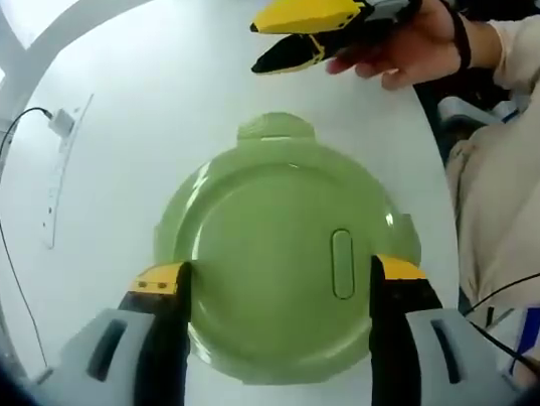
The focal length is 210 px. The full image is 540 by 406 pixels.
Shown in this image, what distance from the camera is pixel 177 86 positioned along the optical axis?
24.7cm

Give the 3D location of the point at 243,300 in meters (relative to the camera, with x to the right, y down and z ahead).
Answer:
(-0.016, 0.059, 0.117)

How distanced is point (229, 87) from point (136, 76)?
0.193m

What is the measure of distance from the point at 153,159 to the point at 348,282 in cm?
23.3

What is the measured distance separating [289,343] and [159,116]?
0.921 feet

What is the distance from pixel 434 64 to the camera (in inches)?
4.51

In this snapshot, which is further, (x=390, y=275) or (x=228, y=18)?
(x=228, y=18)

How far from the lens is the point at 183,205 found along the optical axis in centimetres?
12.5

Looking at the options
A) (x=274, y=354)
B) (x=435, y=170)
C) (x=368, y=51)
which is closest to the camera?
(x=274, y=354)

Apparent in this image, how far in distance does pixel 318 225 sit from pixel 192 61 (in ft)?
0.991

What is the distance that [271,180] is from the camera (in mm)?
129

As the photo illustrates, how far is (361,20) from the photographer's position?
8.8cm

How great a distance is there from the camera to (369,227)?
0.401ft

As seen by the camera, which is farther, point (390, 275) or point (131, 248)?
point (131, 248)

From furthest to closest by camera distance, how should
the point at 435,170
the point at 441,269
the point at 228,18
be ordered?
1. the point at 228,18
2. the point at 435,170
3. the point at 441,269

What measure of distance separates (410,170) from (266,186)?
179mm

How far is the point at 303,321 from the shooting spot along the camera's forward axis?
112 mm

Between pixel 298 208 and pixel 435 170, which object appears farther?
pixel 435 170

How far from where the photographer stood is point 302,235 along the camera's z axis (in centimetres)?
12.3

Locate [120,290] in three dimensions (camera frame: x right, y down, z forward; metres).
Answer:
(-0.174, 0.107, 0.187)

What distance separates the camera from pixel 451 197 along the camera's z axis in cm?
19.1

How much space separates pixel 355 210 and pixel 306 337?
0.280ft

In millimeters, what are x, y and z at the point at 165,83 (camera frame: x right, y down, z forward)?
(-159, -171, 250)
